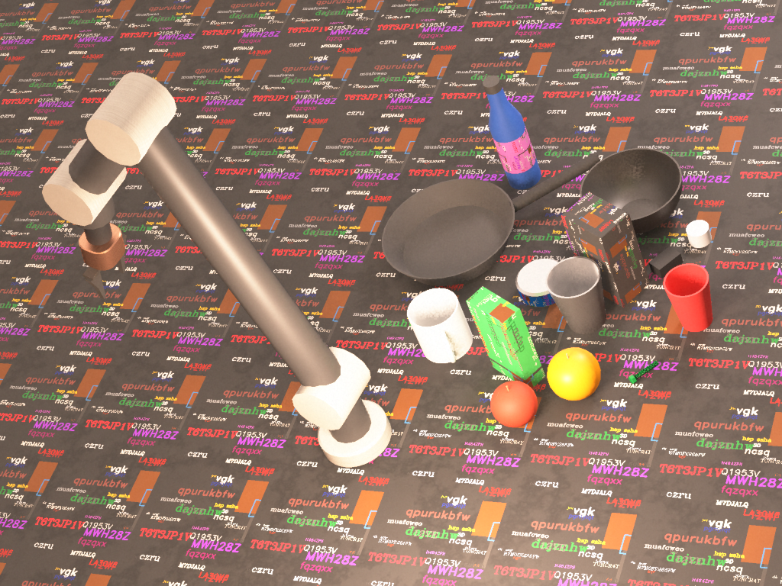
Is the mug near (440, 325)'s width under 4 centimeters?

no

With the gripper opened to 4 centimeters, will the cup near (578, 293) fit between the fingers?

no

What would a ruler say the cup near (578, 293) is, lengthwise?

about 12 centimeters

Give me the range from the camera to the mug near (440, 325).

about 294 centimeters

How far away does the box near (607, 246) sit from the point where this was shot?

about 287 centimeters

